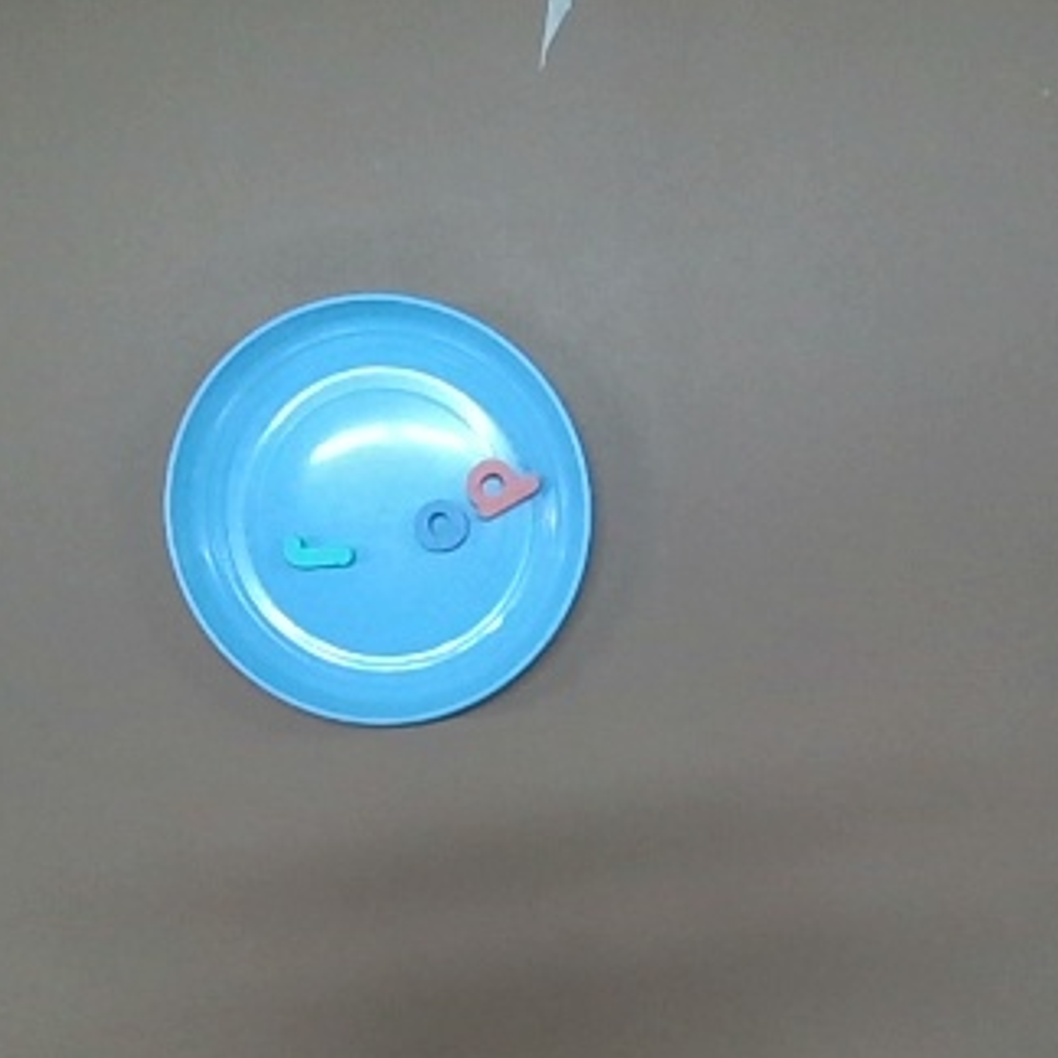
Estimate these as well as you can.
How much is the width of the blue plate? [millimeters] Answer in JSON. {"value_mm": 196}
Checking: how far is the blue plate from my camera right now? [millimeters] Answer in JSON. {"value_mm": 599}
